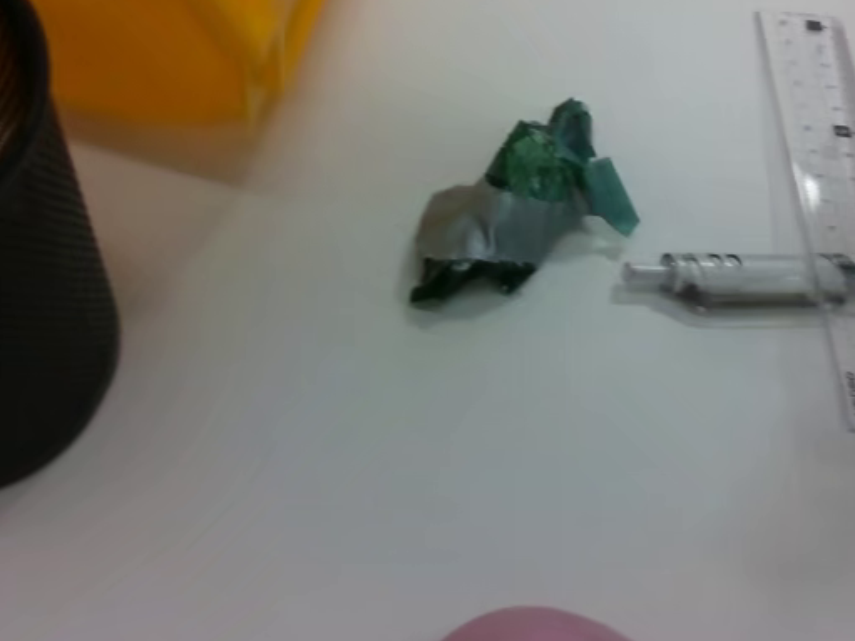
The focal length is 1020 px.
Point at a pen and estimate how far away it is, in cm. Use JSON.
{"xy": [742, 278], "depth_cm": 28.0}
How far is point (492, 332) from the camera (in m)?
0.274
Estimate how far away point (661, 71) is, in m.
0.328
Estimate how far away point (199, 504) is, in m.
0.243
